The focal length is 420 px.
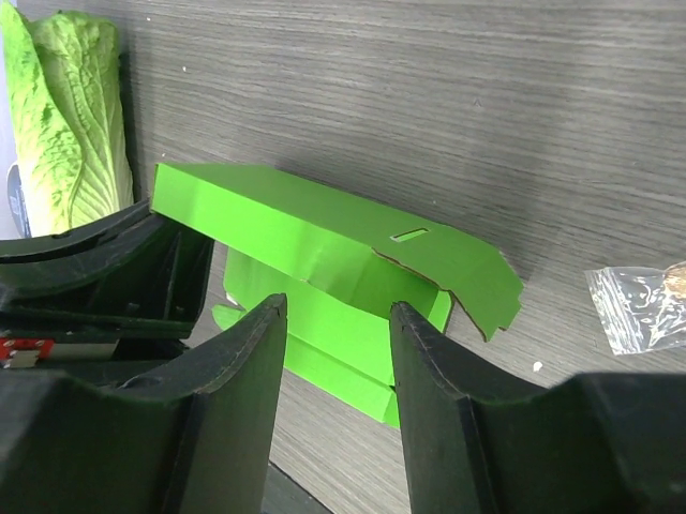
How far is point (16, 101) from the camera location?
1.000 ft

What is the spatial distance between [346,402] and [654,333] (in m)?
0.164

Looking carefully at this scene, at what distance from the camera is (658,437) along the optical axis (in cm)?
3.2

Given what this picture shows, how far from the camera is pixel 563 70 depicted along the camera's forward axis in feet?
0.564

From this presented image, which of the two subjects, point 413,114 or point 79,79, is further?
point 79,79

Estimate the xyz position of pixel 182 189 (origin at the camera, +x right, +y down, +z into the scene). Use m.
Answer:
(-0.076, -0.032, 0.196)

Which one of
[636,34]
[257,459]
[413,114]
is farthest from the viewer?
[413,114]

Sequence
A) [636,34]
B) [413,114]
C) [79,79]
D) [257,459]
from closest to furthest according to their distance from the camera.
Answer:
[257,459]
[636,34]
[413,114]
[79,79]

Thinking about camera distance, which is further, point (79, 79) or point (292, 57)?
point (79, 79)

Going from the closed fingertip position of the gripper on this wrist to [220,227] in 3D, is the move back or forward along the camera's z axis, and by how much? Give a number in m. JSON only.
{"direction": "forward", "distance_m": 0.035}

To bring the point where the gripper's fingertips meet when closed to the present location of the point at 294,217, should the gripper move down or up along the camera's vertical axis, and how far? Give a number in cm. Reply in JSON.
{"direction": "up", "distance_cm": 3.3}

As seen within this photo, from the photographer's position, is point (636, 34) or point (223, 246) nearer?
point (636, 34)

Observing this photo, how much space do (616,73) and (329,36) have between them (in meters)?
0.143

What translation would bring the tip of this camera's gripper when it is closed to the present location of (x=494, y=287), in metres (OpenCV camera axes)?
(0.063, -0.006, 0.018)

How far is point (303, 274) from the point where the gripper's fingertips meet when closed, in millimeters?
21

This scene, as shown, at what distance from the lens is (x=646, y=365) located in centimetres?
17.7

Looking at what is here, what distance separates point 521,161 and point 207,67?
223 mm

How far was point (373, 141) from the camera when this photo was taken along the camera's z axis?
230 millimetres

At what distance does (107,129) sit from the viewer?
0.328 m

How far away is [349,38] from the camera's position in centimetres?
22.4

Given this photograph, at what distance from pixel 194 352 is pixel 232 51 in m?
0.244

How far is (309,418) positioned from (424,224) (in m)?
0.183

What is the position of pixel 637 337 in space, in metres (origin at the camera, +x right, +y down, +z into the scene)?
(0.124, 0.035, 0.177)

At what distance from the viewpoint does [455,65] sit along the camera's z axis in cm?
19.6

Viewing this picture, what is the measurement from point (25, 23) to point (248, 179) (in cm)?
22.0

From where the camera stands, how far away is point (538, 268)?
19.4 cm

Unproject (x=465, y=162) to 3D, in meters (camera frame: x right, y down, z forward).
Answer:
(0.059, -0.046, 0.203)
